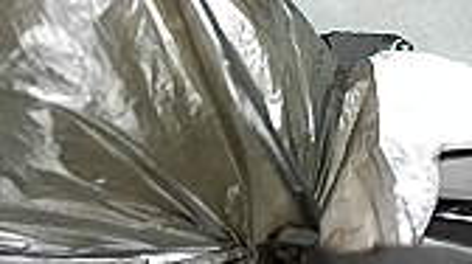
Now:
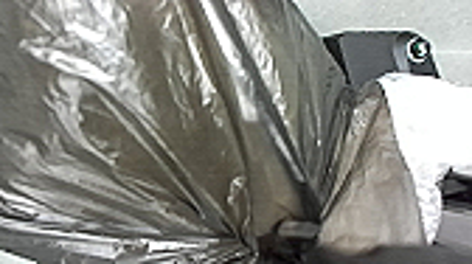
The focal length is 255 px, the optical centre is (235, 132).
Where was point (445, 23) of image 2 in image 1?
[424, 32]
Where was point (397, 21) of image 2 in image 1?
[381, 27]
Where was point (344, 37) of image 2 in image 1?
[332, 37]
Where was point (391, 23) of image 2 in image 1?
[376, 28]
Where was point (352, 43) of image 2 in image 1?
[340, 42]
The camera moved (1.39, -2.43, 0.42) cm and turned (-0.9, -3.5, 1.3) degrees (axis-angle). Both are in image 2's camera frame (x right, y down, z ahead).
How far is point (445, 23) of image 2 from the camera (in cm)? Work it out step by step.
Match in image 1: (424, 32)
Lens distortion: small
With the camera's turn undone = (424, 32) rotated by (0.9, 3.5, -1.3) degrees = (448, 18)
Shift in y = 18 - 23 = -5 px, too small to triangulate
Depth by eye: about 98.7 cm
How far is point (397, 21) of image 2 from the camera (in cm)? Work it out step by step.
Match in image 1: (381, 27)
Lens distortion: small
With the camera's turn undone = (381, 27) rotated by (0.9, 3.5, -1.3) degrees = (401, 15)
Shift in y = 15 - 21 = -6 px, too small to triangulate
Depth by eye: about 93.4 cm
